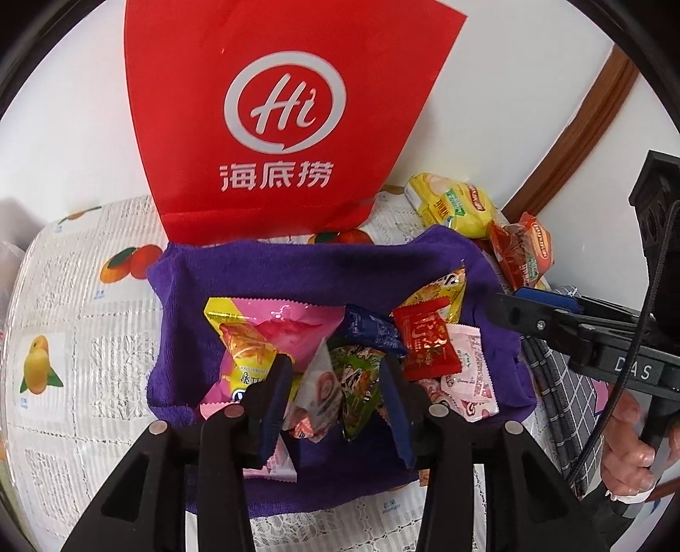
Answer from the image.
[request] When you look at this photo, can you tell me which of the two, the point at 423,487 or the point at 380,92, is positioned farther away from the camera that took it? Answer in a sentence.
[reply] As for the point at 423,487 and the point at 380,92, the farther away is the point at 423,487.
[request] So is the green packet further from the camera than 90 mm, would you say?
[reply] yes
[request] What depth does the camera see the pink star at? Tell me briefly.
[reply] I can't see the pink star here.
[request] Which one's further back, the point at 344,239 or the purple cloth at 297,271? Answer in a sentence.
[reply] Out of the point at 344,239 and the purple cloth at 297,271, the one further from the camera is the point at 344,239.
